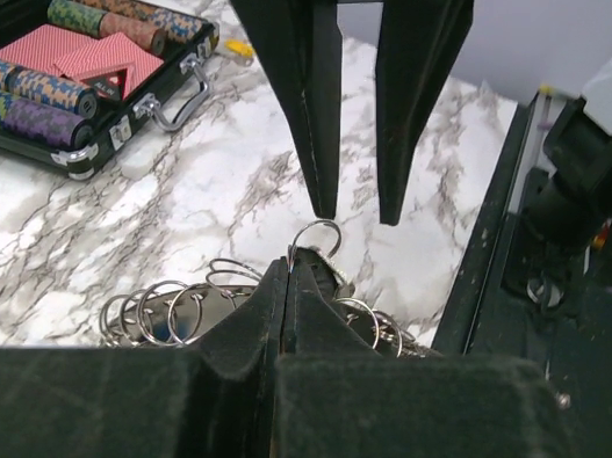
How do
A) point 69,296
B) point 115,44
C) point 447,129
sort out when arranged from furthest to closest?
point 447,129 → point 115,44 → point 69,296

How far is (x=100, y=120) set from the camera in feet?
1.366

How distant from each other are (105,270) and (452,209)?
33.5 cm

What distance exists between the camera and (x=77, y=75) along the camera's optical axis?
48.0 cm

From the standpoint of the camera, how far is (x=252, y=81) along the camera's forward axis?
1.865ft

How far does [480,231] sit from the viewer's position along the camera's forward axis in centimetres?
46.1

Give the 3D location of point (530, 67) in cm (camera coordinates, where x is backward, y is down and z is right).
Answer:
(-64.8, -23.5, 32.7)

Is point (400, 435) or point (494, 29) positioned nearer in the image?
point (400, 435)

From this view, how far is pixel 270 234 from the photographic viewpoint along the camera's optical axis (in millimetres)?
413

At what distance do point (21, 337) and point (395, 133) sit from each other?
314 mm

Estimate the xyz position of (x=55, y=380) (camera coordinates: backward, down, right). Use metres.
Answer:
(-0.033, 0.011, -0.018)

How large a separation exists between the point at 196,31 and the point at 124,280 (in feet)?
1.112

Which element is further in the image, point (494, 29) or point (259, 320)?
point (494, 29)

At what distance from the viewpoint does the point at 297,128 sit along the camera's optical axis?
0.135 meters

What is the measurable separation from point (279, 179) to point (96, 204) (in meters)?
0.172

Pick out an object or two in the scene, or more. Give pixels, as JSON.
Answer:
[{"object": "chain", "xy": [157, 310]}]

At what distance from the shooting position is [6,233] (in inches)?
14.68

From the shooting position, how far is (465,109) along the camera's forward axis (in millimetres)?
603
